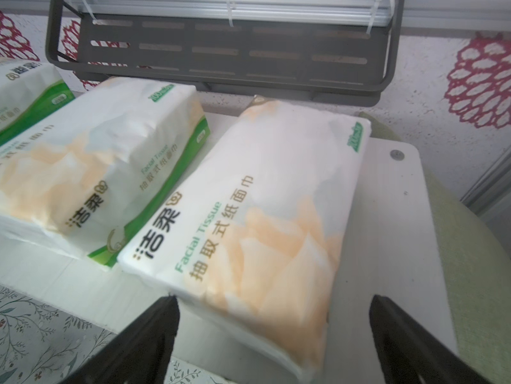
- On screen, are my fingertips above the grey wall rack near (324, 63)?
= No.
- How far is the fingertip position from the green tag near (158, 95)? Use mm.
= 162
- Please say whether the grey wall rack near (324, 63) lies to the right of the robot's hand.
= Yes.
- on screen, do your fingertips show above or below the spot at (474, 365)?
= Above.
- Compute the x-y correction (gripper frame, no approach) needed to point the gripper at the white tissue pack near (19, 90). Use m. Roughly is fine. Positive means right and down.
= (-0.24, -0.08)
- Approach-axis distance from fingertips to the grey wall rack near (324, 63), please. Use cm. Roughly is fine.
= 27
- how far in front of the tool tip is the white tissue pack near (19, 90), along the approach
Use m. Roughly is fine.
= 0.15
